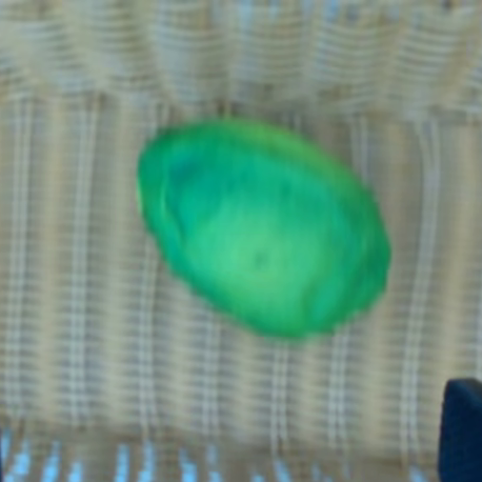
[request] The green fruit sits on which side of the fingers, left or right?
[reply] right
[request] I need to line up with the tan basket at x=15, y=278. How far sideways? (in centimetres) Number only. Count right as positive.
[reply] -7.4
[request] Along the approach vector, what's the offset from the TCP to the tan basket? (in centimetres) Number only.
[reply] 12.5
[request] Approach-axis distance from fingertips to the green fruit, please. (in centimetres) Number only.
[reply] 6.7
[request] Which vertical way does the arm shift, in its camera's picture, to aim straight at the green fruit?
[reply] up
